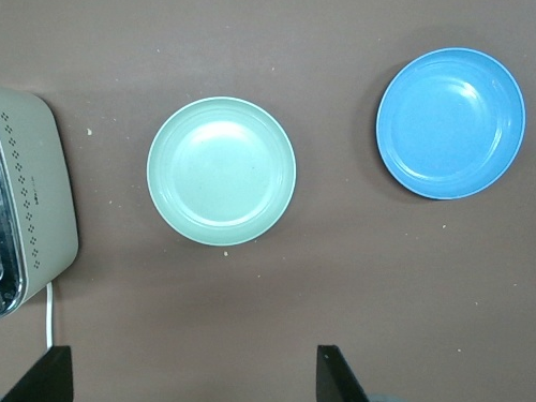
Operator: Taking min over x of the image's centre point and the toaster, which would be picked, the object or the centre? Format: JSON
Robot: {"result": "the object"}
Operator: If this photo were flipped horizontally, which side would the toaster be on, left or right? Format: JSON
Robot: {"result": "right"}
